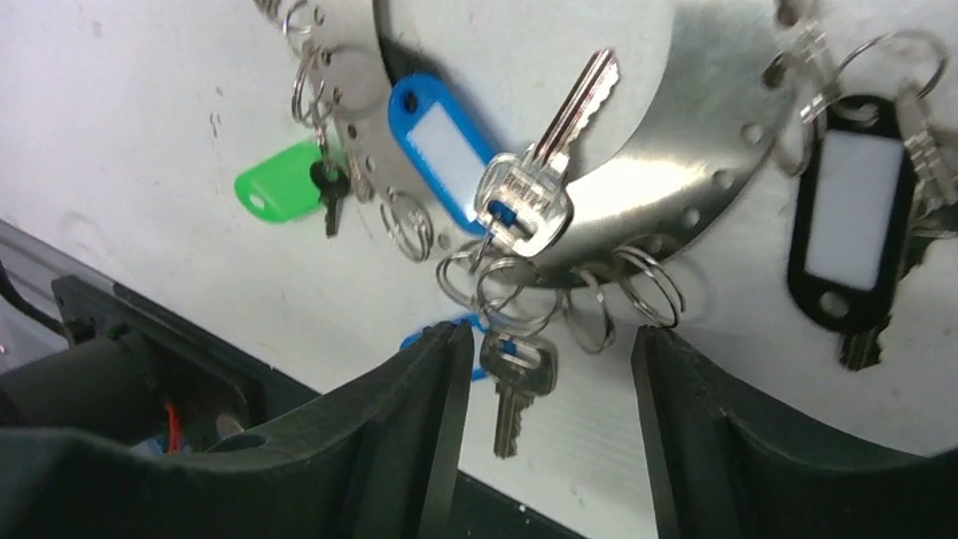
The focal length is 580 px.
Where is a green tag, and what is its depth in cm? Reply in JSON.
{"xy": [278, 195], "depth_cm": 20.2}
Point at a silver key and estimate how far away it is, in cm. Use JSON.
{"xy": [519, 360], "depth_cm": 17.6}
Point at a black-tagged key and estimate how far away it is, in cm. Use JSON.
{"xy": [332, 183], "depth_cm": 19.3}
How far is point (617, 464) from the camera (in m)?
0.173
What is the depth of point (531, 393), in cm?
17.8
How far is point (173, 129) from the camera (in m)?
0.243
